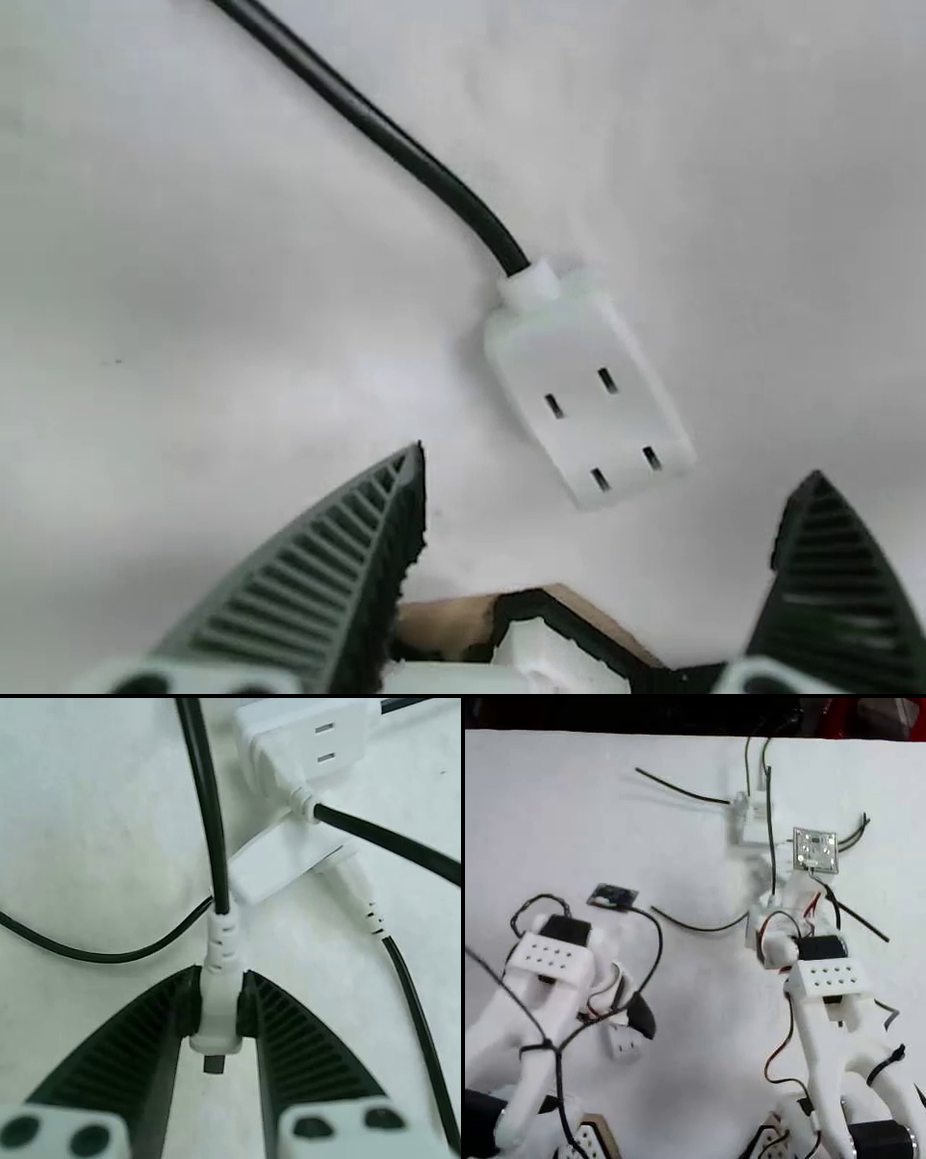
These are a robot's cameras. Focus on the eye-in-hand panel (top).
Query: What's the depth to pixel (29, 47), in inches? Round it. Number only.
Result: 5
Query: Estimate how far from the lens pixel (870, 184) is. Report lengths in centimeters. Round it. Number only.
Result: 13
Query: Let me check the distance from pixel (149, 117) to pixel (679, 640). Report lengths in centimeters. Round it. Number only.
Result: 20
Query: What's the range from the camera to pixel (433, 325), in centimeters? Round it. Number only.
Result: 15
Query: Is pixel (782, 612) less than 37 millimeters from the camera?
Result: No.
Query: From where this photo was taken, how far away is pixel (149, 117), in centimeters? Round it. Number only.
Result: 13
